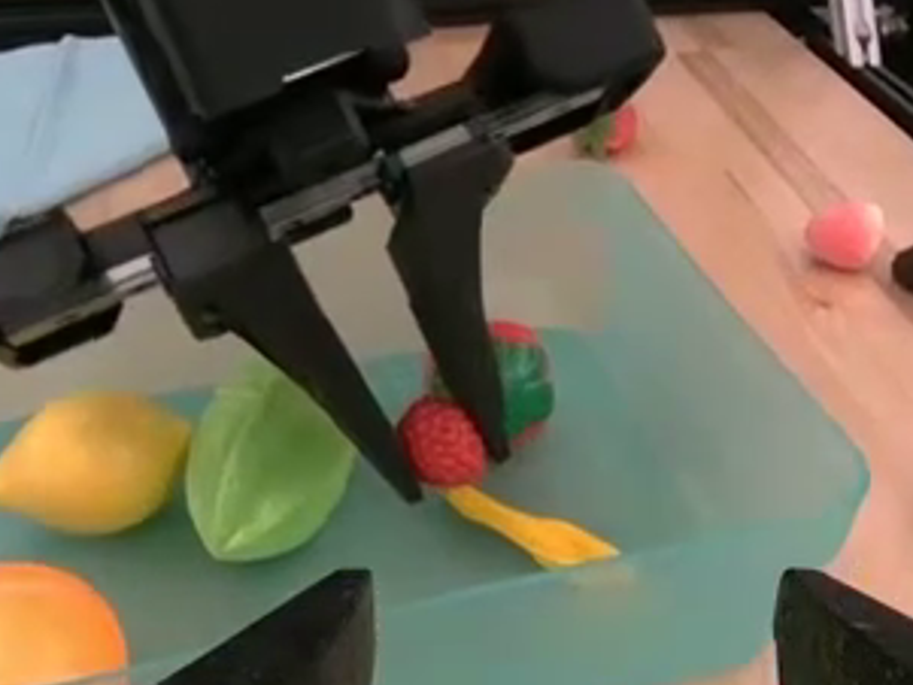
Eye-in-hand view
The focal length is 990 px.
(1) In the horizontal range covered by the raspberry and the orange fruit @ <10, 641>, is the orange fruit @ <10, 641> at the right or left end?
Solution: left
(2) Starting at the raspberry in the picture, which horizontal direction leads away from the orange fruit @ <10, 641>, right or left?
Solution: right
(3) If you crop this photo a little at a time from the top edge, which of the orange fruit @ <10, 641> or the lemon gets cut off first?
Solution: the lemon
